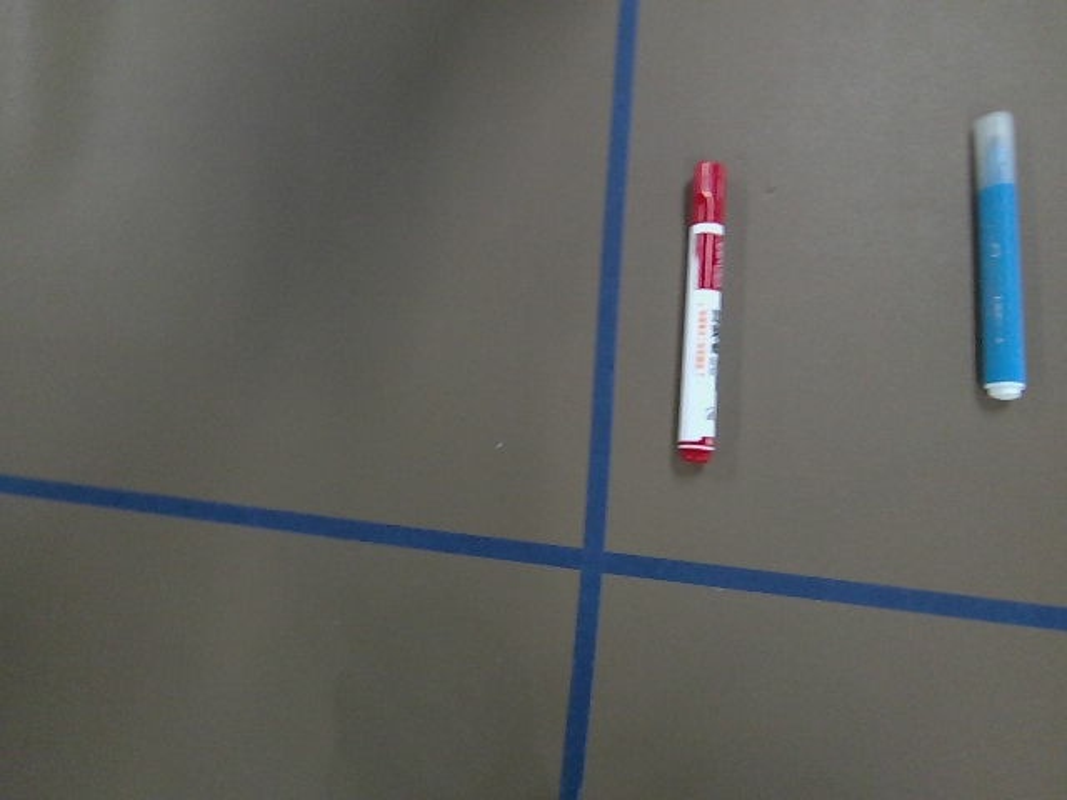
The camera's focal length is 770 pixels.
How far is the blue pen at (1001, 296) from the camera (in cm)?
36.3
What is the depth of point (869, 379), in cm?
35.3
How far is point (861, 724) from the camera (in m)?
0.331
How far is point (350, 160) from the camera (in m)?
0.402
